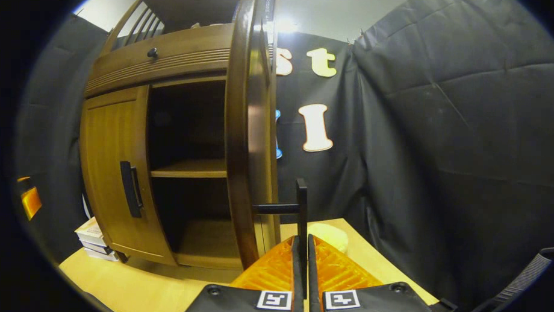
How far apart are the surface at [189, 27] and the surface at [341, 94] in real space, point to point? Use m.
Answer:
1.03 metres
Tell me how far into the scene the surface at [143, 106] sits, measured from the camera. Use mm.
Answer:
349 millimetres
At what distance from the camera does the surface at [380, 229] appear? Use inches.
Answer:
35 inches
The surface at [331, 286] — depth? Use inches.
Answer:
3 inches
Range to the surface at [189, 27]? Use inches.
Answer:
26 inches
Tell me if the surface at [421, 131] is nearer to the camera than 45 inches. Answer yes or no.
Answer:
yes
